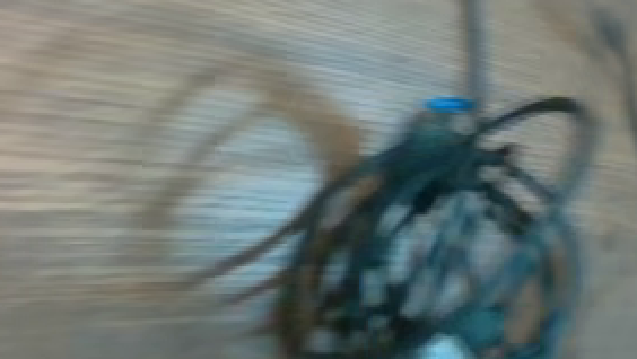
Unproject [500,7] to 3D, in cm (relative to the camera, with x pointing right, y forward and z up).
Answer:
(7.4, 29.9, 7.0)

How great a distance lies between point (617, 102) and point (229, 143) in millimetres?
217

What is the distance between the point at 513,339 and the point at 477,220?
6.8 centimetres

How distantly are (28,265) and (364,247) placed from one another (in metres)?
0.113

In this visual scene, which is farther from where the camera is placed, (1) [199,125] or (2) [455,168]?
(2) [455,168]

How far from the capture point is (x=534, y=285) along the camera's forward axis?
0.329m

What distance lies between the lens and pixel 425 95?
0.912 ft

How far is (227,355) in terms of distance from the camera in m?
0.236

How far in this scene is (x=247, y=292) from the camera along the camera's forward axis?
239 mm

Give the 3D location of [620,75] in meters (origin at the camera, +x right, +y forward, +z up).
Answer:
(0.148, 0.355, 0.051)

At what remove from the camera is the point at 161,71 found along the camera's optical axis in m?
0.216

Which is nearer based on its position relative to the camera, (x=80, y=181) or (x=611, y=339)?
(x=80, y=181)

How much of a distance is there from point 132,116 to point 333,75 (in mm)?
72

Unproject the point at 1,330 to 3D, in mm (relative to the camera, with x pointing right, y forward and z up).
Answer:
(-83, 195, -40)

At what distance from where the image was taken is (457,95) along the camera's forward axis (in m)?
0.288

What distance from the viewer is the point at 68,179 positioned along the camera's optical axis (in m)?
0.203

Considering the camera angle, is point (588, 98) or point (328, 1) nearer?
point (328, 1)

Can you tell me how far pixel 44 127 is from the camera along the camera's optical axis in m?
0.198

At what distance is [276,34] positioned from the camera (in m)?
0.237

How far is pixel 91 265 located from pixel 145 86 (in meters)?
0.053

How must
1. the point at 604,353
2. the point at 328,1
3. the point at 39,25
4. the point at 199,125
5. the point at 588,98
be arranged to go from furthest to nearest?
the point at 604,353
the point at 588,98
the point at 328,1
the point at 199,125
the point at 39,25

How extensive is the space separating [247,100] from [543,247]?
0.548ft

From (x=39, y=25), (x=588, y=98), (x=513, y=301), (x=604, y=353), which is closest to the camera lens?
(x=39, y=25)
